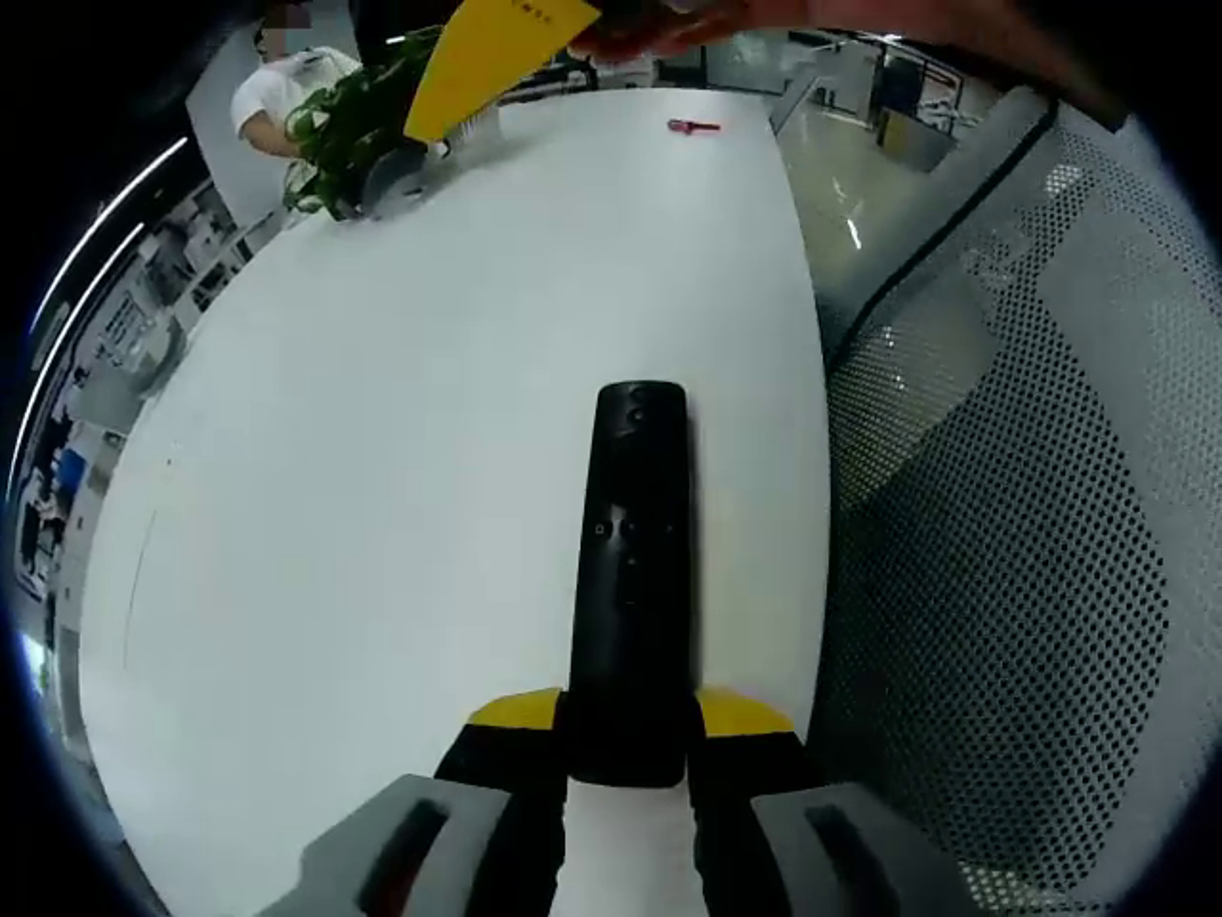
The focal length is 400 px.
Input: How wide does the hand have to open to take the long black remote? No need to be exact. Reply in plain English.
Output: 36mm, roughly.
